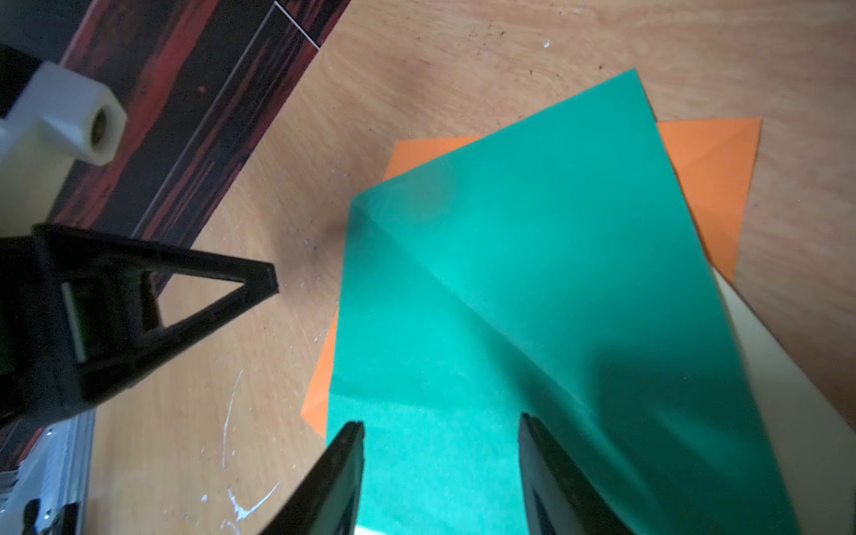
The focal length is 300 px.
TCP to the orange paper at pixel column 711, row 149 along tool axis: 6.1 centimetres
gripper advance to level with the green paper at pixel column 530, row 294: 5.5 centimetres
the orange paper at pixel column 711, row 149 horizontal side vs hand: right
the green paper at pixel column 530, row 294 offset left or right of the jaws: right: 4.4 centimetres
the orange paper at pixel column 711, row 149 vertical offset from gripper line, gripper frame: up: 7.3 centimetres
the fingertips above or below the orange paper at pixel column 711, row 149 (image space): below
